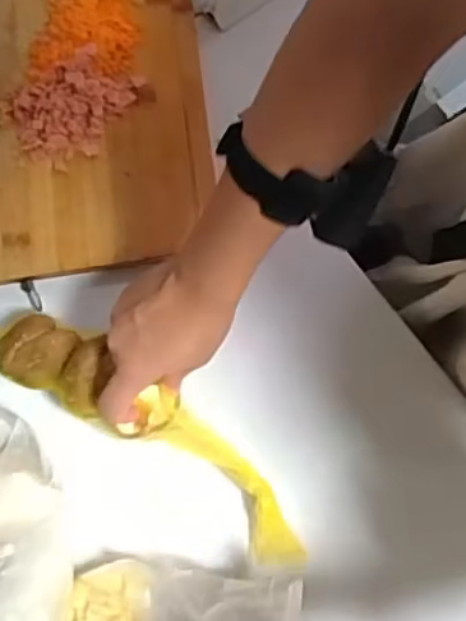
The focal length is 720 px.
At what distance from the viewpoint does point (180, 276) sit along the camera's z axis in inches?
18.38

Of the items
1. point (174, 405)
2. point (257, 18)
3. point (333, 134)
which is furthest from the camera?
point (257, 18)

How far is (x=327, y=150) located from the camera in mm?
383

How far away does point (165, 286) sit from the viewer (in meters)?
0.474

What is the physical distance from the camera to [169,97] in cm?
59.9

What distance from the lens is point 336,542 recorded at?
559mm

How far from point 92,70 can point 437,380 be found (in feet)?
1.249

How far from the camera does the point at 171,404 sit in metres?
0.557

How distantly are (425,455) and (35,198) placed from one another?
0.372m

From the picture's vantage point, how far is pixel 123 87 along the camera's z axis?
59.8 cm

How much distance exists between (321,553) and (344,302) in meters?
0.185

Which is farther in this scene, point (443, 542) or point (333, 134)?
point (443, 542)

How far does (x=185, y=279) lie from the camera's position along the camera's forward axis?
1.525 ft

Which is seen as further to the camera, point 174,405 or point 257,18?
point 257,18

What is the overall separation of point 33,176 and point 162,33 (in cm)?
16.5

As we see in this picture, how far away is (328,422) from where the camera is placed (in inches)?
22.37

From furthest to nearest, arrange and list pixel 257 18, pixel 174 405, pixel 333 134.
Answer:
pixel 257 18, pixel 174 405, pixel 333 134

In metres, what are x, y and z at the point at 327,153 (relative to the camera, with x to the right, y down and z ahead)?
(0.052, -0.086, 0.385)

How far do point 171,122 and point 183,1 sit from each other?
0.374ft

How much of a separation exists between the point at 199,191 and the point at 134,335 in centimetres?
17.3

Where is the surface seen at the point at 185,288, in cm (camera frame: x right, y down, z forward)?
(-2.9, -1.6, 46.4)

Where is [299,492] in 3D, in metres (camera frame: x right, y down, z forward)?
(0.050, 0.132, 0.558)
